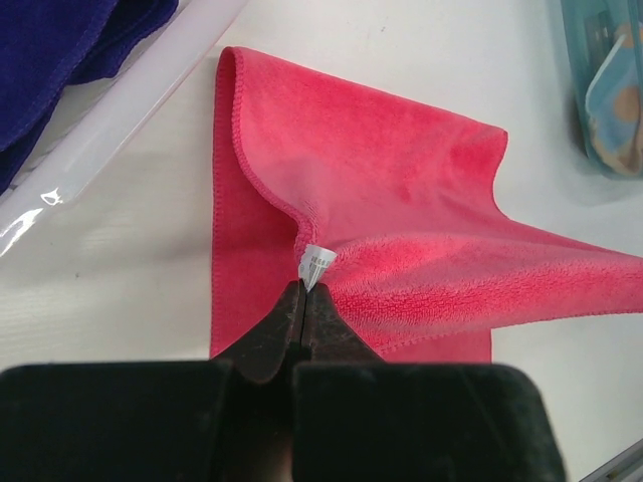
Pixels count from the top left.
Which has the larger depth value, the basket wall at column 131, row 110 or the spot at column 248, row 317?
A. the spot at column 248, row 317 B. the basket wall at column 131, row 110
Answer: A
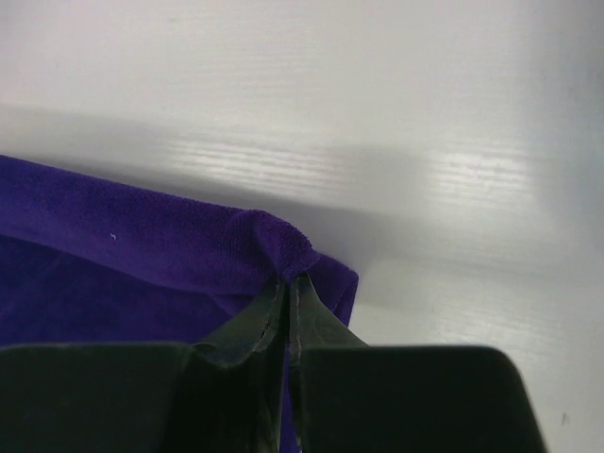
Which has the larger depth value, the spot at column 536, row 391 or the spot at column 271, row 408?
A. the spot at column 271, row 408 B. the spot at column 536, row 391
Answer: B
